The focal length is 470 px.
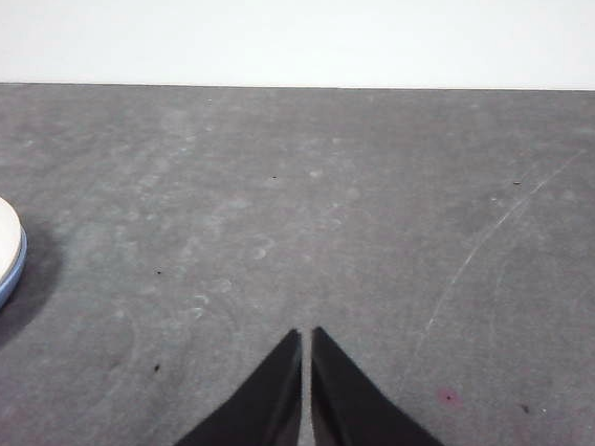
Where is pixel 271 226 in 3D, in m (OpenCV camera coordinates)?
(-0.021, 0.003, 0.389)

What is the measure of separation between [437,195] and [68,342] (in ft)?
1.034

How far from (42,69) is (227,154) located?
41.4 centimetres

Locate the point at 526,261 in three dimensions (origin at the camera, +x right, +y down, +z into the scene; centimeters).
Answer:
(16.6, 2.8, 34.3)

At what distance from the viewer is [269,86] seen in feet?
2.321

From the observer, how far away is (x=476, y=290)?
0.317m

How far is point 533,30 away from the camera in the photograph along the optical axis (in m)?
0.632

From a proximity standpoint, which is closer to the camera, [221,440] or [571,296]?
[221,440]

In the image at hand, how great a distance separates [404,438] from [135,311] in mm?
263

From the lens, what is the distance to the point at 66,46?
708 millimetres

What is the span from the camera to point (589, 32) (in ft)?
2.051

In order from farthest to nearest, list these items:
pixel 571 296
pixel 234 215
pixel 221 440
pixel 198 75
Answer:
pixel 198 75 > pixel 234 215 > pixel 571 296 > pixel 221 440

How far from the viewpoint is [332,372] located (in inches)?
3.76

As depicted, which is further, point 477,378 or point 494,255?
point 494,255

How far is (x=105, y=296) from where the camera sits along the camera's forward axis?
31.7 cm

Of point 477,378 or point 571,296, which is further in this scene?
point 571,296

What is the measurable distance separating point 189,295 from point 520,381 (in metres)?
0.206

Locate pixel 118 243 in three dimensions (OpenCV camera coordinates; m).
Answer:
(-0.139, 0.016, 0.370)

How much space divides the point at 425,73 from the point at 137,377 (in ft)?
1.894

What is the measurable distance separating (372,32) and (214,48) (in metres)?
0.225

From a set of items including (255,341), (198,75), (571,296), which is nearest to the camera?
(255,341)

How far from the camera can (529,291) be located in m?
0.314

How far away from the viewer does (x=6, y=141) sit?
21.51 inches
